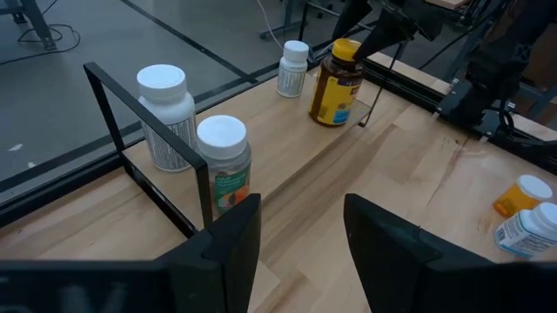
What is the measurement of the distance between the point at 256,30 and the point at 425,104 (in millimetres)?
2854

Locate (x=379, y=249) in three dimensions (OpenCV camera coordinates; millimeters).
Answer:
(28, 25, 78)

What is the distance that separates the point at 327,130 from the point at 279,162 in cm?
11.9

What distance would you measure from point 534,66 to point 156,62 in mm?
2982

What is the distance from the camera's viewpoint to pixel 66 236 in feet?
1.154

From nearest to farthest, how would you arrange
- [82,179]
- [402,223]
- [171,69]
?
[402,223]
[171,69]
[82,179]

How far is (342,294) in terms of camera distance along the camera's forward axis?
350mm

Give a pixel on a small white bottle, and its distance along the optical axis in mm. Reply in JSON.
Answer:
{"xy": [292, 67], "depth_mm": 499}

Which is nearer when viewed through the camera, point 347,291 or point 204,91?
point 347,291

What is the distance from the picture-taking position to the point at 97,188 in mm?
404

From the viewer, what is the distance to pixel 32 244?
1.111 ft

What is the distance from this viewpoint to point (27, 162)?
4.865 ft

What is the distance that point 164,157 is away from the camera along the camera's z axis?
365 millimetres

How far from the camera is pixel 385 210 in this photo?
0.089 meters

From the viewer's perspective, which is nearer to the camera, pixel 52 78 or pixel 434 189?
pixel 434 189

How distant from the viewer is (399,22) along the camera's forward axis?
352 mm

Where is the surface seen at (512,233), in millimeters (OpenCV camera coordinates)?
(342, 109, 411)

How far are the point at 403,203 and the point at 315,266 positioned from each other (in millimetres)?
197
